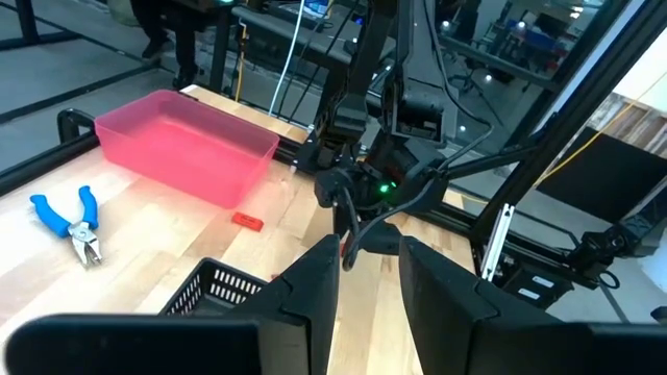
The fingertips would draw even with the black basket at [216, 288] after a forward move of 26.1 cm.
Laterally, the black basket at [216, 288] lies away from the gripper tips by 16.3 cm left.
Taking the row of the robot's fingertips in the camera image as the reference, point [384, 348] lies below it.
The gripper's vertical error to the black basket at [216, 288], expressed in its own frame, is 20.5 cm down.
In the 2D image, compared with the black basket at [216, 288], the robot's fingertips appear higher.
